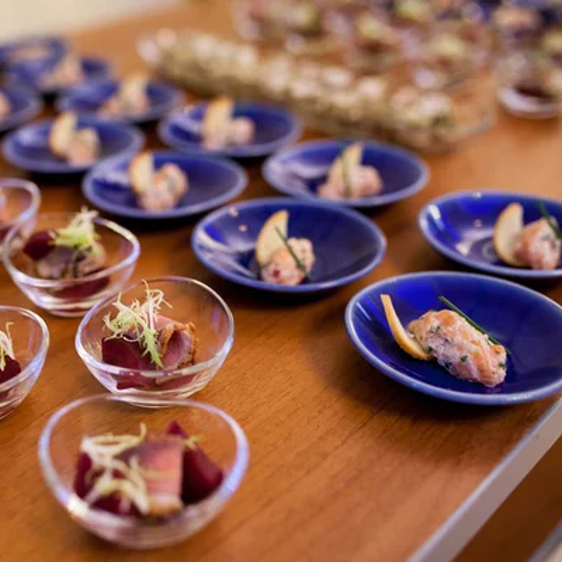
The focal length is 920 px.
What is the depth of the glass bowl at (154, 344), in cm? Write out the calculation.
Edge pixels: (74, 338), (234, 338)
Actual size ≈ 8.2 cm
Size in the image = 234 − 74 = 160 px
Depth = focal length × actual size / size in the image = 920 × 8.2 / 160 = 47.1 cm
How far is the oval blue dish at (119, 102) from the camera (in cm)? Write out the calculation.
Edge pixels: (74, 87), (178, 106)
Actual size ≈ 9.5 cm
Size in the image = √((178 − 74)² + (106 − 87)²) = 106 px
Depth = focal length × actual size / size in the image = 920 × 9.5 / 106 = 82.5 cm
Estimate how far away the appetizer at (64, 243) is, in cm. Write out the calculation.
Edge pixels: (22, 251), (97, 213)
Actual size ≈ 4.9 cm
Size in the image = √((97 − 22)² + (251 − 213)²) = 84 px
Depth = focal length × actual size / size in the image = 920 × 4.9 / 84 = 53.7 cm
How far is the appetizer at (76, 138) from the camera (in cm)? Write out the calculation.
Edge pixels: (72, 111), (72, 166)
Actual size ≈ 4.2 cm
Size in the image = 166 − 111 = 55 px
Depth = focal length × actual size / size in the image = 920 × 4.2 / 55 = 70.3 cm
